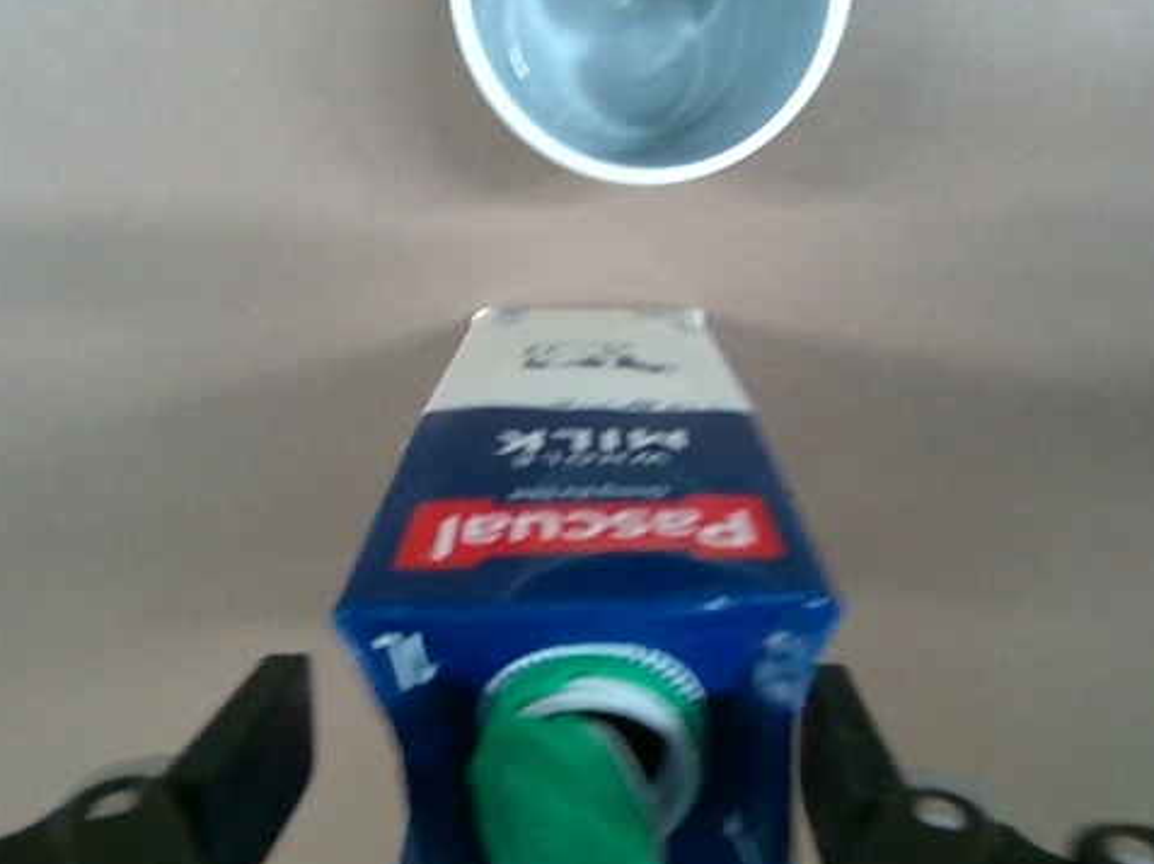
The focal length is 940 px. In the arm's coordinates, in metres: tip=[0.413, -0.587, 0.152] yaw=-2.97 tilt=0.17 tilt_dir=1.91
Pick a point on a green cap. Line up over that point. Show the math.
Green cap: pixel (572, 785)
Where the gripper would land: (556, 723)
Offset right in the image ≈ 0.004 m
Offset up in the image ≈ 0.022 m (measured parallel to the ground, though from here the point appears below the landing spot)
Image right, in the arm's axes = (cos(yaw), sin(yaw)) = (cos(-2.97), sin(-2.97)) = (-0.985, -0.171)
Image up, in the arm's axes = (-sin(yaw), cos(yaw)) = (0.171, -0.985)
Move = offset right · image right + offset up · image up = 0.004 · (-0.985, -0.171) + 0.022 · (0.171, -0.985) = (0.000, -0.022) m
Goal = tip + move = (0.413, -0.587) + (0.000, -0.022) = (0.413, -0.609) m
Distance to move = √(0.000² + (-0.022)²) = 0.022 m
Lined up before moving (within 0.02 m)? 0.022 ≥ 0.02, so no
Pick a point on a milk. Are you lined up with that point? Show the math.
Milk: pixel (589, 577)
Where the gripper would land: (556, 723)
Offset right in the image ≈ 0.007 m
Offset up in the image ≈ 0.039 m
Image right, in the arm's axes = (cos(yaw), sin(yaw)) = (cos(-2.97), sin(-2.97)) = (-0.985, -0.171)
Image up, in the arm's axes = (-sin(yaw), cos(yaw)) = (0.171, -0.985)
Move = offset right · image right + offset up · image up = 0.007 · (-0.985, -0.171) + 0.039 · (0.171, -0.985) = (0.000, -0.040) m
Goal = tip + move = (0.413, -0.587) + (0.000, -0.040) = (0.413, -0.627) m
Distance to move = √(0.000² + (-0.040)²) = 0.040 m
Lined up (within 0.02 m)? 0.040 ≥ 0.02, so no
